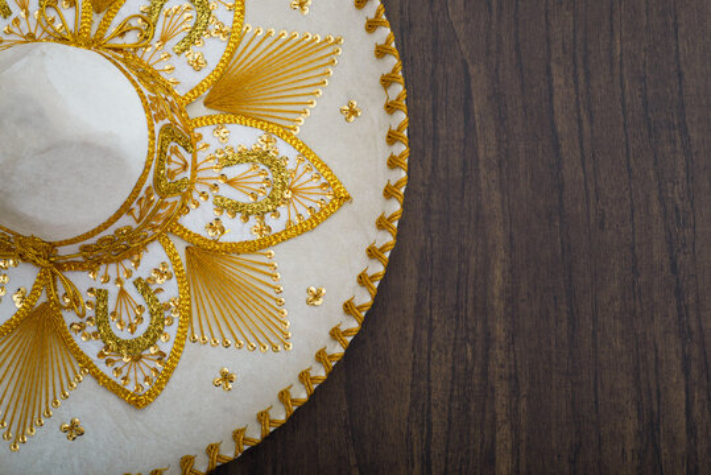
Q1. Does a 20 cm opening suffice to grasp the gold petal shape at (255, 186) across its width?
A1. yes

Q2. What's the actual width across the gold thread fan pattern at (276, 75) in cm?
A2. Looks like 9.2 cm.

